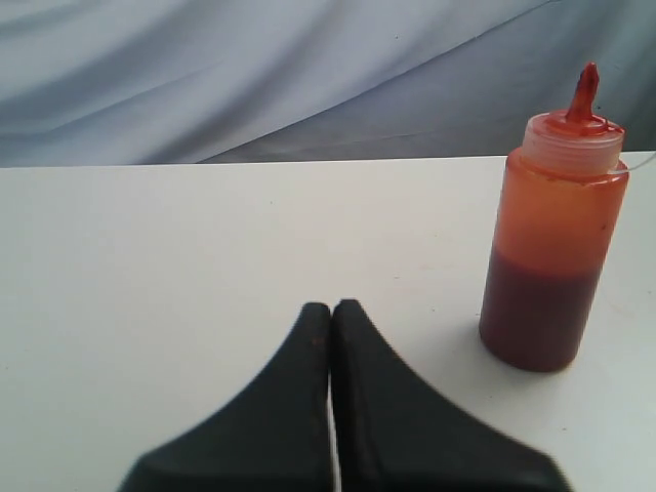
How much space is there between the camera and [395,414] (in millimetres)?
72

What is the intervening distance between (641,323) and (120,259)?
0.46 meters

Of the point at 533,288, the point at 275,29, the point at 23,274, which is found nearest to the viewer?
the point at 533,288

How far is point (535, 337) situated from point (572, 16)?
97.1cm

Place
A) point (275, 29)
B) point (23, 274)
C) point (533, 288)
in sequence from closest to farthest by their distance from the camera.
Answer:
point (533, 288) < point (23, 274) < point (275, 29)

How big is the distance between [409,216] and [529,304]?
0.23m

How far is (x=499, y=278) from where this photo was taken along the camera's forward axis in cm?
35.1

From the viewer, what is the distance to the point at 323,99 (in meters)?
1.11

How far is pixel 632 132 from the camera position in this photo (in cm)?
121.0

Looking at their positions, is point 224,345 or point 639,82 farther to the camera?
point 639,82

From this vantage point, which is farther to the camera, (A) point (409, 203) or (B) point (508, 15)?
(B) point (508, 15)

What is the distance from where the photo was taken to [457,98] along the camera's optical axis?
1.14m

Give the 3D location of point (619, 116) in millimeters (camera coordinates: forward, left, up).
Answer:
(1189, -684, 249)

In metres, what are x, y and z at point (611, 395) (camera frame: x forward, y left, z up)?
(0.343, -0.192, -0.116)

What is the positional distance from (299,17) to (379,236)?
671mm

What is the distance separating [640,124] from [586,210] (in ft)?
3.63

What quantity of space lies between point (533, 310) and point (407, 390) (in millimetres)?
290

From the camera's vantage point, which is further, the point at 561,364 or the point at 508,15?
the point at 508,15

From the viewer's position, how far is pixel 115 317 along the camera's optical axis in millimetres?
427

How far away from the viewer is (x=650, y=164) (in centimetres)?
65.4

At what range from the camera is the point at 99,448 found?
1.051 ft

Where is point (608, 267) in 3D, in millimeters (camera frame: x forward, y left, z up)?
(466, -258, -40)

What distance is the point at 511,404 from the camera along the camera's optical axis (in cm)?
34.0
